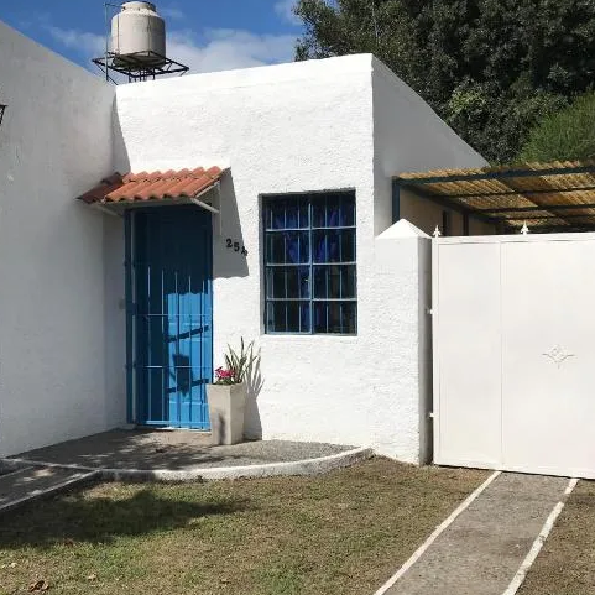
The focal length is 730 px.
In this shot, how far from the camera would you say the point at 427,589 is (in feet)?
14.2

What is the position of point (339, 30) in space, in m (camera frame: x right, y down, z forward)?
(1.43, -9.06, 24.73)

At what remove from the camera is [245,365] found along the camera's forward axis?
833 cm

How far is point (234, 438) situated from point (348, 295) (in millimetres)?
2010

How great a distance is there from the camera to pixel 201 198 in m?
8.22

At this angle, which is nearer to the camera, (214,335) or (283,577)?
(283,577)

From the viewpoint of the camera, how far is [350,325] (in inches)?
316

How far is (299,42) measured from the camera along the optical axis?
2570 centimetres

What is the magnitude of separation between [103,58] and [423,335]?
7.92 m

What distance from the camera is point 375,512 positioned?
5.81 meters

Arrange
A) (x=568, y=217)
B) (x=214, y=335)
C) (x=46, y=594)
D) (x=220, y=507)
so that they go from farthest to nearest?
(x=568, y=217), (x=214, y=335), (x=220, y=507), (x=46, y=594)

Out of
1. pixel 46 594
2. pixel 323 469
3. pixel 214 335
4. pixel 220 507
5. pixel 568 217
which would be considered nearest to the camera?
pixel 46 594

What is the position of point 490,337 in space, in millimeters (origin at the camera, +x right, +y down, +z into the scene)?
(1870, 384, 7021)

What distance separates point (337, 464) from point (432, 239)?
2.46 metres

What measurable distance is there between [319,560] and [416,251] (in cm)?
342

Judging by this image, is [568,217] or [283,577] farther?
[568,217]

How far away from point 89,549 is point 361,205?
4.38 m

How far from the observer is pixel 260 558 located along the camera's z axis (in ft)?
16.0

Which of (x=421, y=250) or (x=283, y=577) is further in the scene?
(x=421, y=250)

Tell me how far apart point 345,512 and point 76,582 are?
2.16 m

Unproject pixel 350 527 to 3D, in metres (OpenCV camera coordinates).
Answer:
(0.40, 1.73, 5.47)

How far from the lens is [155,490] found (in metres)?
6.52

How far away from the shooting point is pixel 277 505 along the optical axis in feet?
19.8
